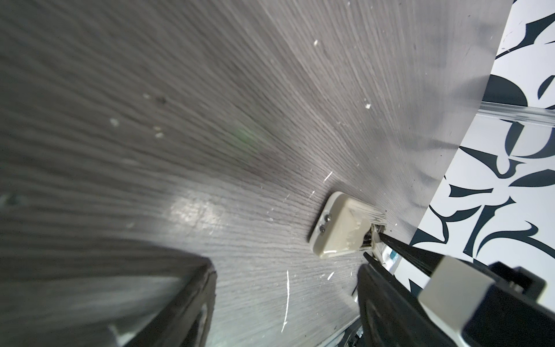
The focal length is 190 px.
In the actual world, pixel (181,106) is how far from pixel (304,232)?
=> Looks like 116 millimetres.
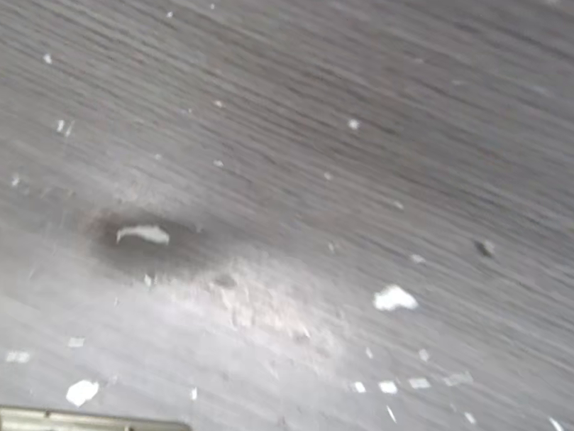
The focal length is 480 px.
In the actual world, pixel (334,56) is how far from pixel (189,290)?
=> Looks like 75 millimetres.
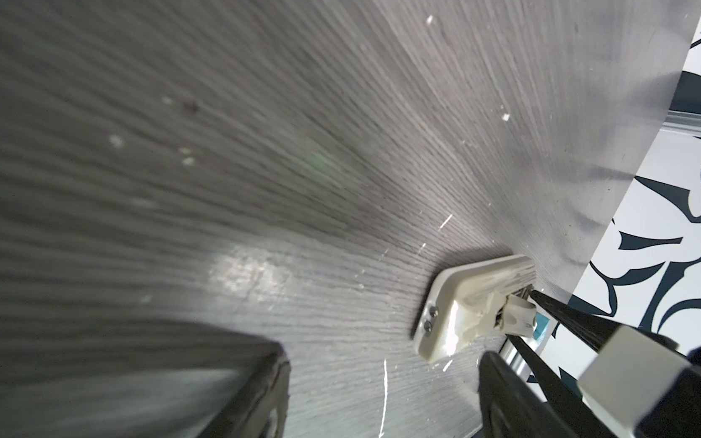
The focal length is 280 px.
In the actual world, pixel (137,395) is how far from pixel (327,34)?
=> Looks like 94 millimetres.
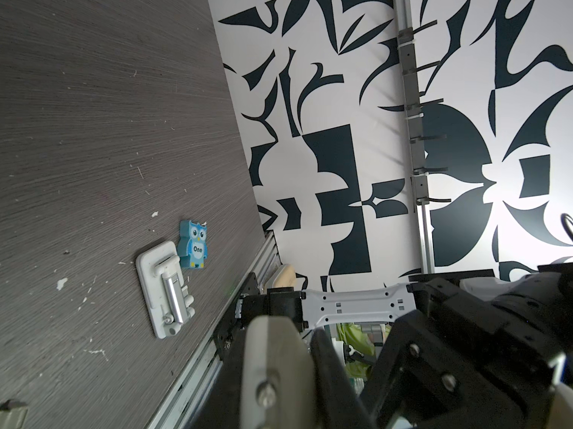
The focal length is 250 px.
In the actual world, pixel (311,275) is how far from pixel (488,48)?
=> Looks like 713 millimetres.
